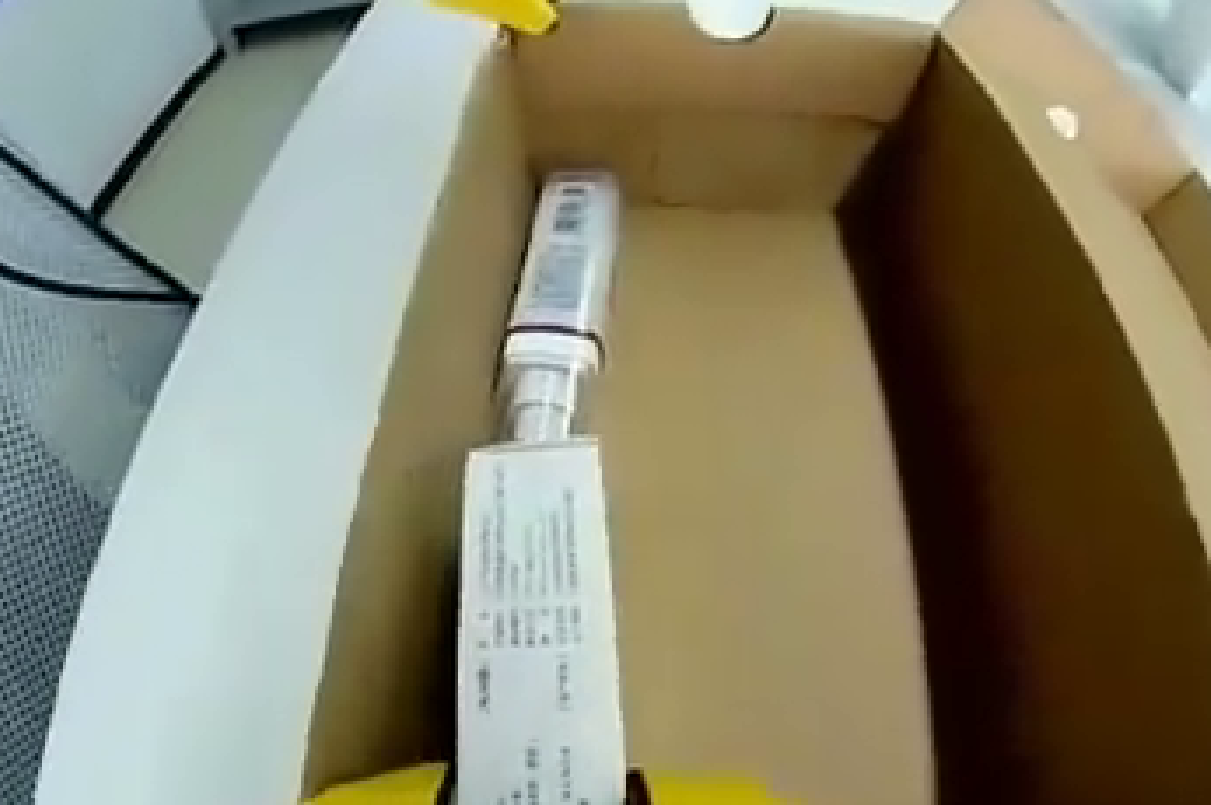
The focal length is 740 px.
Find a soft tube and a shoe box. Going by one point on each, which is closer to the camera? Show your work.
Soft tube: pixel (565, 267), depth: about 22.4 cm
Shoe box: pixel (1069, 498), depth: about 14.0 cm
Comparison: 14.0 < 22.4
Answer: shoe box
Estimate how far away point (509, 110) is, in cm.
22.3
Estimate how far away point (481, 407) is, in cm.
19.6
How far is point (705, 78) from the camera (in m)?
0.226
